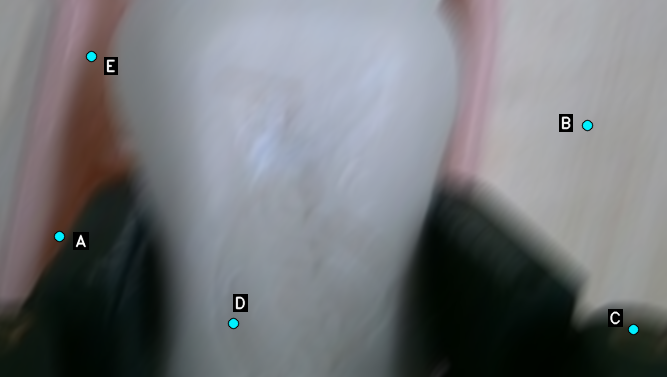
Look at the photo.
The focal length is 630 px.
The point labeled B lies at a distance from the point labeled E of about 11.8 centimeters.
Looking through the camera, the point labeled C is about 7.4 centimeters away.
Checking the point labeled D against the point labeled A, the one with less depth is the point labeled D.
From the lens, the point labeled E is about 11.6 centimeters away.
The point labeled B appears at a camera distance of 16.5 centimeters.
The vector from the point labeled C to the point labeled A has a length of 9.5 centimeters.
